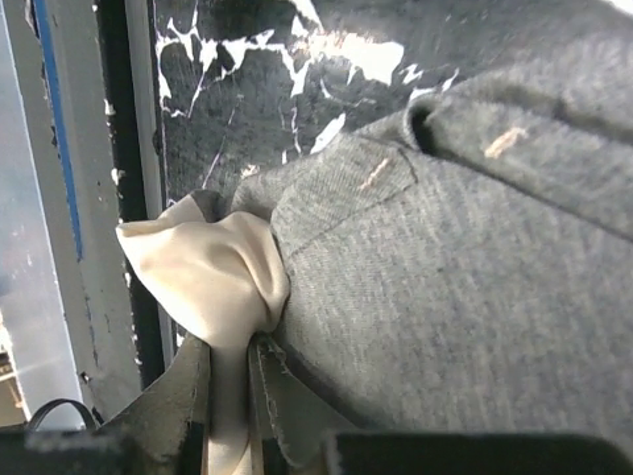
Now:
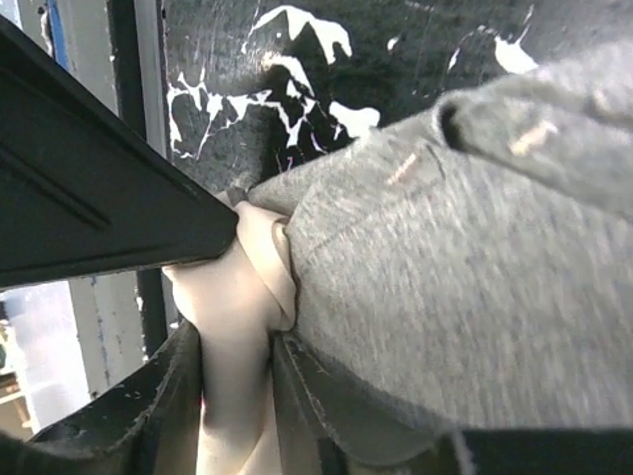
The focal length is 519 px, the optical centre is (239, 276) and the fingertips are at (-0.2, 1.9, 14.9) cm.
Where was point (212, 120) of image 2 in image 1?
[206, 71]
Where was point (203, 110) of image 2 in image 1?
[196, 60]
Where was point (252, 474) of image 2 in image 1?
out of view
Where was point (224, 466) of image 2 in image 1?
[219, 467]
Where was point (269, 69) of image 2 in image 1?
[271, 5]
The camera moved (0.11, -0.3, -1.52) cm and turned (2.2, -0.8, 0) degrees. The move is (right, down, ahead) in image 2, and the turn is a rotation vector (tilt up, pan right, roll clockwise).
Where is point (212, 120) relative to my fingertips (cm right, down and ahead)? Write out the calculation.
In image 1: (206, 71)
Lens distortion: small
With the camera's turn undone = (206, 71) rotated by (-2.2, 0.8, 0) degrees = (214, 94)
Disparity in y = 94 - 120 = -26 px
Pixels from centre = 94 - 276 = -182 px
Depth = (focal length * move down - pixels from centre * move ahead) / disparity = (519 * (-0.3) - (-182) * (-1.52)) / (-26) = (-155.7 - 276.64) / (-26) = -432.34 / (-26) = 16.6 cm
Right of the camera = (x - centre x) * depth / focal length = (212 - 239) * 16.6 / 519 = -0.9 cm
Down from the camera = (y - centre y) * depth / focal length = (120 - 276) * 16.6 / 519 = -5.0 cm
Offset = (right, down, depth) - fingertips = (-0.9, -5.0, 16.6) - (-0.2, 1.9, 14.9) = (-0.7, -6.9, 1.7) cm
Is that point where the fingertips would close? no
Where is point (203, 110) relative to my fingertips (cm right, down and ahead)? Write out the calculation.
In image 1: (196, 60)
Lens distortion: small
With the camera's turn undone = (196, 60) rotated by (-2.2, 0.8, 0) degrees = (204, 83)
Disparity in y = 83 - 110 = -27 px
Pixels from centre = 83 - 276 = -193 px
Depth = (focal length * move down - pixels from centre * move ahead) / disparity = (519 * (-0.3) - (-193) * (-1.52)) / (-27) = (-155.7 - 293.36) / (-27) = -449.06 / (-27) = 16.6 cm
Right of the camera = (x - centre x) * depth / focal length = (203 - 239) * 16.6 / 519 = -1.2 cm
Down from the camera = (y - centre y) * depth / focal length = (110 - 276) * 16.6 / 519 = -5.3 cm
Offset = (right, down, depth) - fingertips = (-1.2, -5.3, 16.6) - (-0.2, 1.9, 14.9) = (-1.0, -7.2, 1.7) cm
Is that point where the fingertips would close? no
